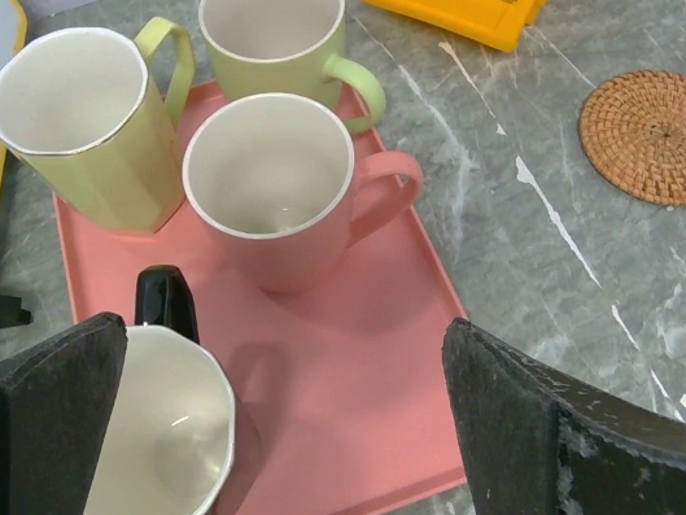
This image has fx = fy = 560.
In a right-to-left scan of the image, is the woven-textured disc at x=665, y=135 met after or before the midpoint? before
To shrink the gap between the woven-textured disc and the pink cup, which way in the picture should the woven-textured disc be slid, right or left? left
